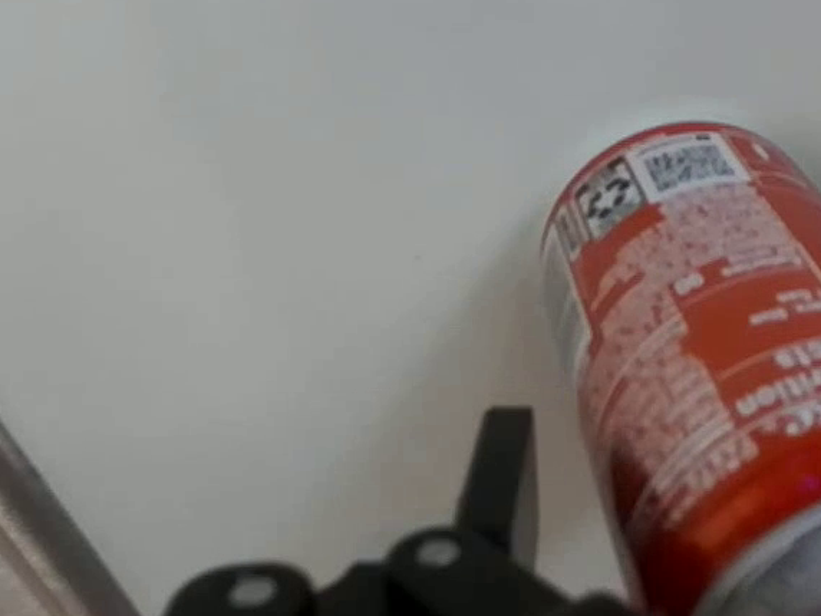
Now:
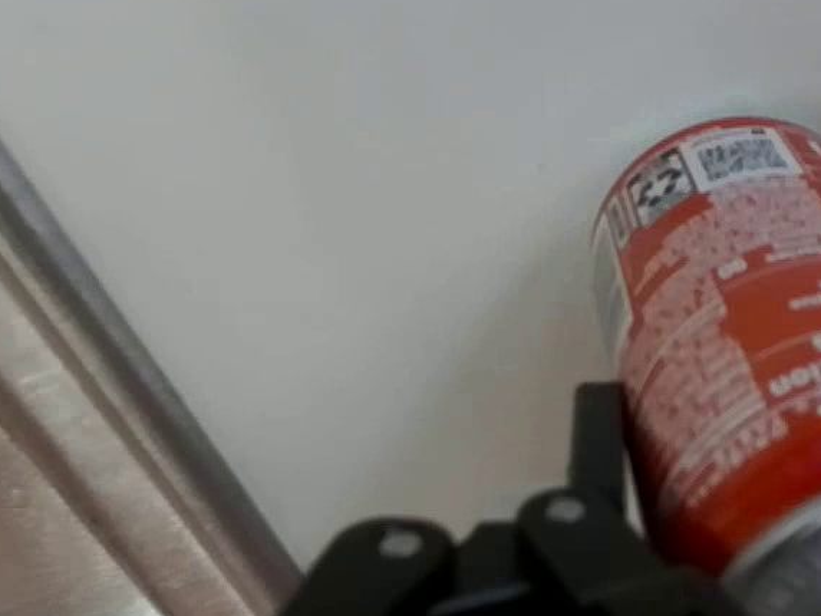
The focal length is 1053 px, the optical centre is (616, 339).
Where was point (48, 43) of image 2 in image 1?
out of view
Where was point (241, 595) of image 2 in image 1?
out of view
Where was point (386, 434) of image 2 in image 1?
[262, 518]
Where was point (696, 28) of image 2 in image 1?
[579, 129]
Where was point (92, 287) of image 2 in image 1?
out of view
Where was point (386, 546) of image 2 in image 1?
on the gripper
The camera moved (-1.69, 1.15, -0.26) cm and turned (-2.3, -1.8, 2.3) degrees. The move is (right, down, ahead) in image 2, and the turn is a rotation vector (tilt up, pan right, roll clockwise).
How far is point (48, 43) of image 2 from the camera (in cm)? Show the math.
In image 1: out of view, so can't triangulate
Estimated depth ~ 17.6 cm
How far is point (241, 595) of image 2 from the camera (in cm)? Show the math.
In image 1: out of view, so can't triangulate
Estimated depth ~ 24.9 cm
